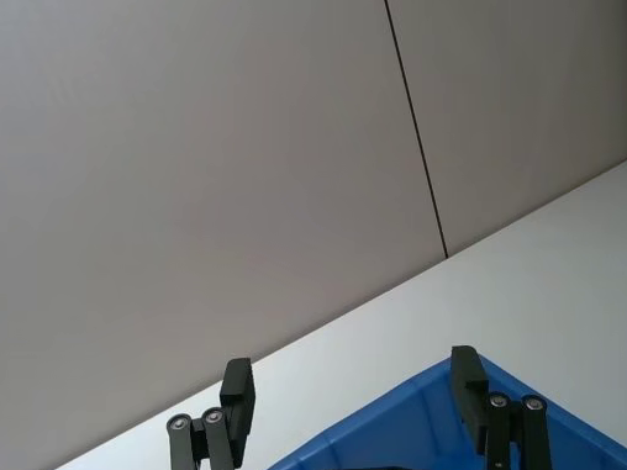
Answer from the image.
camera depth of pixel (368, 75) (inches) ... 21.7
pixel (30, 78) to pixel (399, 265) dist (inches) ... 17.6
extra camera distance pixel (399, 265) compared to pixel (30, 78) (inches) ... 8.1
